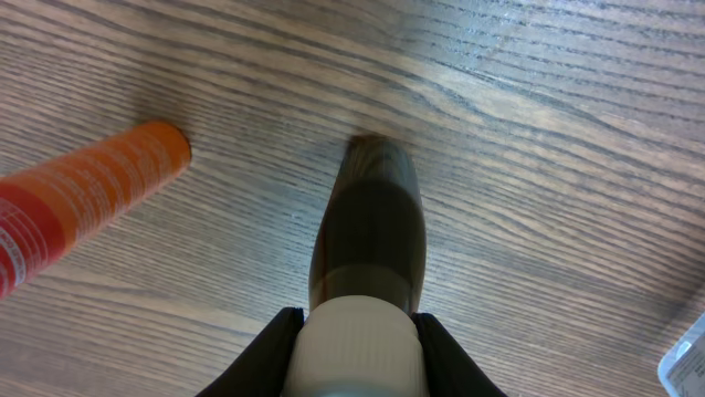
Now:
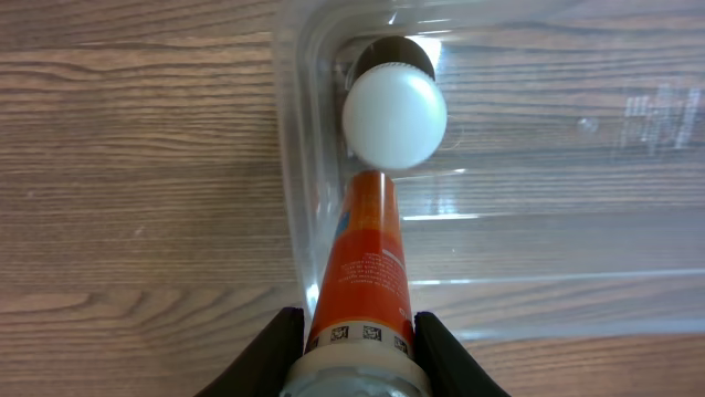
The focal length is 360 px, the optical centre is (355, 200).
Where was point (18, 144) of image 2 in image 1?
[317, 157]
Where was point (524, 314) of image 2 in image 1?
out of view
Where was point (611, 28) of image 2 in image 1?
out of view
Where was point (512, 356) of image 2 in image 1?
out of view
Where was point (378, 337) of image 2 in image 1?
moved
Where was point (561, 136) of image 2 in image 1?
out of view
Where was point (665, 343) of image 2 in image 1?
out of view
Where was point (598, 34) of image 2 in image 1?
out of view
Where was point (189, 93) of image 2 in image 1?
[580, 181]
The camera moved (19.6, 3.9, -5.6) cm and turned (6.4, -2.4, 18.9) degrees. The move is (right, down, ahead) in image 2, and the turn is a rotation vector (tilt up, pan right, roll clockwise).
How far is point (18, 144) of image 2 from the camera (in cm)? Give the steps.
Match in image 1: (317, 157)
Lens distortion: small
Without the rotation = (317, 157) rotated by (-6.4, 2.4, -18.9) degrees = (327, 209)
Shift in x = 327 - 18 = 309 px
Pixels from centre = 327 - 355 = -28 px
Depth = (focal length * move right - pixels from centre * move ahead) / shift = (360 * 19.6 - (-28) * (-5.6)) / 309 = (7056 - 156.8) / 309 = 6899.2 / 309 = 22.3 cm
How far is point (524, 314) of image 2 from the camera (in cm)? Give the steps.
Match in image 1: out of view, so can't triangulate
Depth ≈ 25.9 cm
